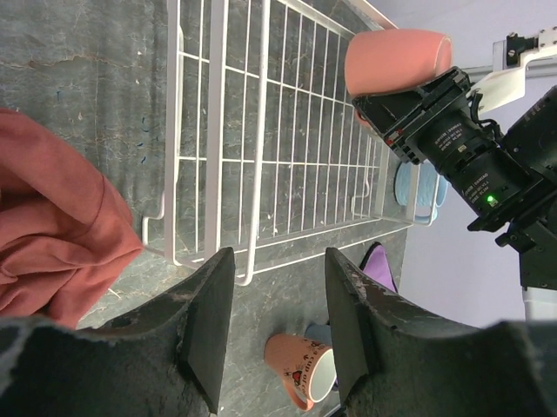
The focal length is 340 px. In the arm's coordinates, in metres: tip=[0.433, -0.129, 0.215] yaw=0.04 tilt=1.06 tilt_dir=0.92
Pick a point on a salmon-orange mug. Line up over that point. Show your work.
Salmon-orange mug: pixel (302, 360)
Spot straight below the gripper: (124, 216)
Offset right in the image ≈ 0.202 m
Offset up in the image ≈ -0.208 m
Image right, in the arm's axes = (cos(yaw), sin(yaw)) = (cos(0.04), sin(0.04)) = (0.999, 0.040)
Image up, in the arm's axes = (-sin(yaw), cos(yaw)) = (-0.040, 0.999)
Move = offset right * image right + offset up * image up = 0.202 * (0.999, 0.040) + (-0.208) * (-0.040, 0.999) = (0.210, -0.200) m
New position = tip + move = (0.433, -0.129) + (0.210, -0.200) = (0.643, -0.329) m
Distance to move = sqrt(0.210^2 + (-0.200)^2) = 0.290 m
Lined up already (within 0.02 m)? 0.290 >= 0.02, so no
